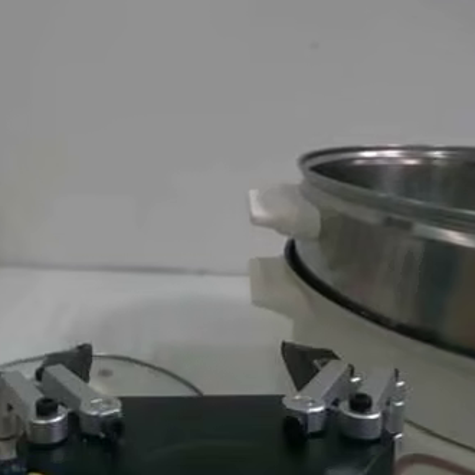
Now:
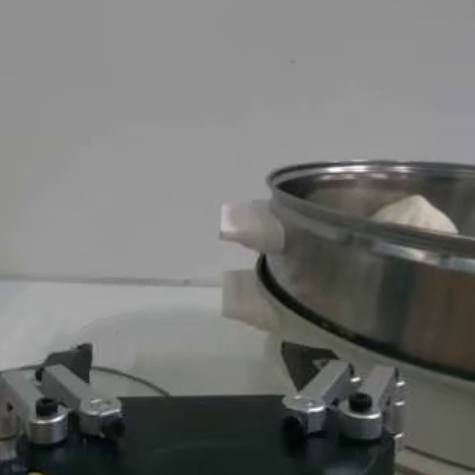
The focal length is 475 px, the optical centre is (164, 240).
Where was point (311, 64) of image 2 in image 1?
[333, 46]
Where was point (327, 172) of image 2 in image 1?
[360, 156]
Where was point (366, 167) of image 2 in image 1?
[400, 152]
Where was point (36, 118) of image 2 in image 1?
[50, 103]
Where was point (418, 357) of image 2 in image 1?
[459, 347]
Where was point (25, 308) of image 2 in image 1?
[40, 296]
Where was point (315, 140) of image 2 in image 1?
[336, 125]
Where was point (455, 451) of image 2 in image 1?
out of view
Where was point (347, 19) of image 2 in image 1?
out of view
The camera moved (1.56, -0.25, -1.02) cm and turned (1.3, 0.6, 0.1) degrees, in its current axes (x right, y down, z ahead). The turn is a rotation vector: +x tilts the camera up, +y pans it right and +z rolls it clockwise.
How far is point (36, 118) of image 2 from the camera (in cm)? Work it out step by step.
Same point in image 1: (50, 103)
Lens distortion: small
With the camera's turn undone = (50, 103) rotated by (-1.3, -0.6, -0.1) degrees = (45, 114)
Disparity in x = 45 − 36 = 9 px, too small to triangulate
Depth by eye ≈ 66.8 cm
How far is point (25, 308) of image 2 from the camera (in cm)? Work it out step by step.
Same point in image 1: (40, 296)
Lens distortion: small
With the camera's turn undone = (40, 296) rotated by (-1.3, -0.6, -0.1) degrees = (34, 307)
Disparity in x = 34 − 25 = 9 px, too small to triangulate
Depth by eye ≈ 64.0 cm
